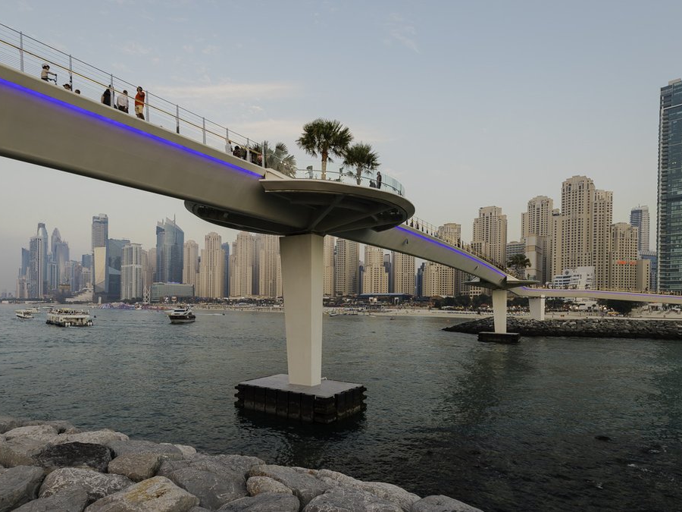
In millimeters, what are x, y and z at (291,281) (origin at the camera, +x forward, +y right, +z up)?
(22579, -2420, -1242)

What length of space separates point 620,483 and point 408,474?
671cm

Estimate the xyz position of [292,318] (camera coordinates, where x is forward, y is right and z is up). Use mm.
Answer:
(22627, -2352, -3012)

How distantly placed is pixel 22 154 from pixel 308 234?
41.8 ft

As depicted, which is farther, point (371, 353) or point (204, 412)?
point (371, 353)

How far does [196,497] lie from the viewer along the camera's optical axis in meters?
9.09

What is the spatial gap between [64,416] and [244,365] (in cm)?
1799

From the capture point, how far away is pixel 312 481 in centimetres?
1078

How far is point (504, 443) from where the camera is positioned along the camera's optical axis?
18.8 m

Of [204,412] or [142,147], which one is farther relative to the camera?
[204,412]

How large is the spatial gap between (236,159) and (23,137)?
23.7ft

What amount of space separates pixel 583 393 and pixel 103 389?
3075 centimetres

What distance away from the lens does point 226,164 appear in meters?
17.1

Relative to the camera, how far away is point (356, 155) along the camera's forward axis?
2595 centimetres

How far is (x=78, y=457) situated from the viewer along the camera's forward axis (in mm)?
10740

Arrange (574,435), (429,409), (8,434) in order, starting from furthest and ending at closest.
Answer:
1. (429,409)
2. (574,435)
3. (8,434)

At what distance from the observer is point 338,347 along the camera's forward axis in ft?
189

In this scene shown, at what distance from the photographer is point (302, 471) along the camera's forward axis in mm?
11927

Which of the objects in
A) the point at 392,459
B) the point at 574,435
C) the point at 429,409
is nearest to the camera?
the point at 392,459

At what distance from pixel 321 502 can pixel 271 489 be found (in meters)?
1.37

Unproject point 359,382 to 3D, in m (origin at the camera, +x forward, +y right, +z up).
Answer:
(32.24, 1.26, -8.73)

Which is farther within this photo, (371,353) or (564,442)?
(371,353)

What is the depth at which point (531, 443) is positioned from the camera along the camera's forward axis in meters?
18.9
